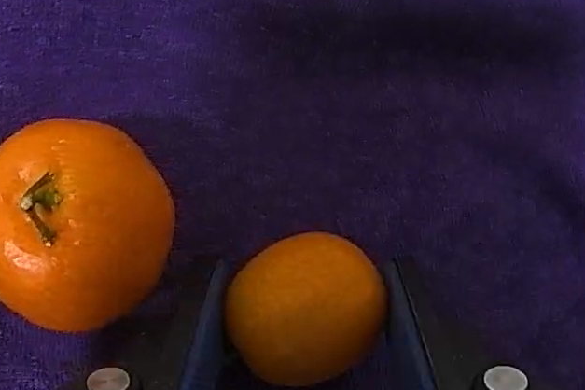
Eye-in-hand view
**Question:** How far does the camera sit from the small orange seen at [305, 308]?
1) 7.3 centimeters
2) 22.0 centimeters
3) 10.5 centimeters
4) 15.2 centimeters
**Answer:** 3) 10.5 centimeters

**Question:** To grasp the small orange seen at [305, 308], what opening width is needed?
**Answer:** 3.2 centimeters

